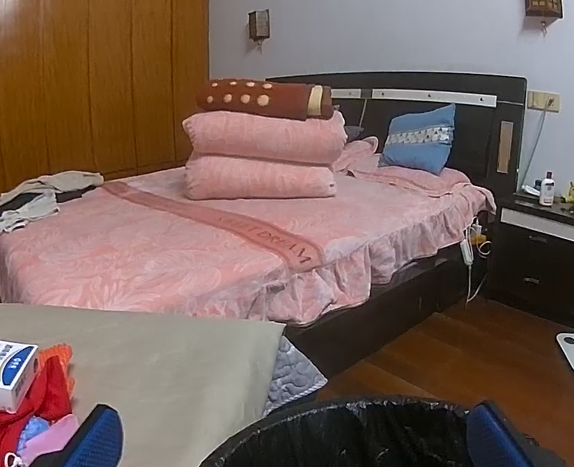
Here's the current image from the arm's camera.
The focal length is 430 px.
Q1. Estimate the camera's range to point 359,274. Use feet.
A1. 4.2

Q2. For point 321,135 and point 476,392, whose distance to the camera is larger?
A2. point 321,135

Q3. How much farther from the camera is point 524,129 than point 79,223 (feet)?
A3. 1.4

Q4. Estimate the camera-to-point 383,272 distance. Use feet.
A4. 4.5

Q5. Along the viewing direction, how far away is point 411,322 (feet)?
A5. 5.1

